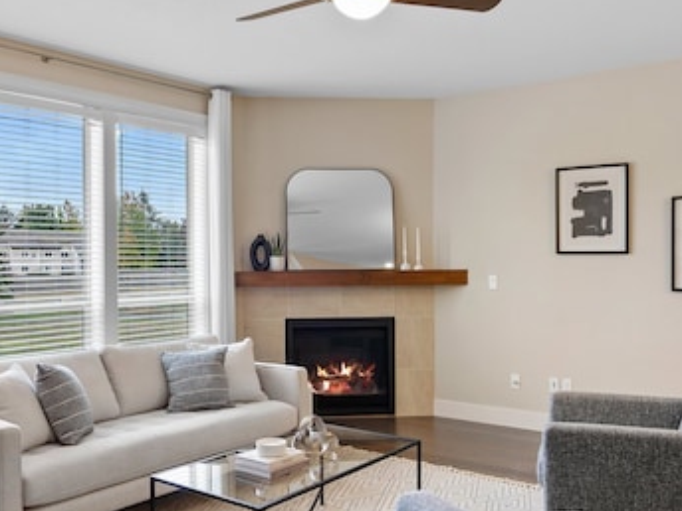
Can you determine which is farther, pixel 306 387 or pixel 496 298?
pixel 496 298

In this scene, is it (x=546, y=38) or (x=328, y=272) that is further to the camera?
(x=328, y=272)

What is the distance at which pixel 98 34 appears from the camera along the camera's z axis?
4.17 meters

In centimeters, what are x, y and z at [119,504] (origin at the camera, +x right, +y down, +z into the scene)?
(-108, 122, 332)

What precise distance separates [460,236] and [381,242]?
67 centimetres

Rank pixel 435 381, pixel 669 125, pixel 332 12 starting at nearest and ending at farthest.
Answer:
pixel 332 12
pixel 669 125
pixel 435 381

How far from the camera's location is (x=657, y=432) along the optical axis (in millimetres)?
2990

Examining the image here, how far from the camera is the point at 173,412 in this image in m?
4.10

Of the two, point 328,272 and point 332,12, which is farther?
point 328,272

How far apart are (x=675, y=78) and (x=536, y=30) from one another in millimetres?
1386

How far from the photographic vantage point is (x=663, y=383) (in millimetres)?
5314

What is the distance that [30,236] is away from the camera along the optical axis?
4.39 meters

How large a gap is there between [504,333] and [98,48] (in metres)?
3.83

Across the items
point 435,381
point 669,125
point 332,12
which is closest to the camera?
point 332,12

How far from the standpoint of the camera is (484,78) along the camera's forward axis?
18.4 feet

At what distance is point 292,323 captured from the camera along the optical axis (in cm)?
595

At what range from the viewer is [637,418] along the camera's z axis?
3.61 meters

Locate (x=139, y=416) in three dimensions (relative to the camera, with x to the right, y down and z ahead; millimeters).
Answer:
(-1188, 952, 4016)

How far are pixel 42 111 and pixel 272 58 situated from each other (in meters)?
1.60

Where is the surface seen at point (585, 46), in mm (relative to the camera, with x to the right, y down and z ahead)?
(1576, -1369, 4857)

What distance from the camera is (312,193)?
600 cm

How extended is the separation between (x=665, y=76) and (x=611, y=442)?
3.29 m

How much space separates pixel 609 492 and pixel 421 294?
3.32m
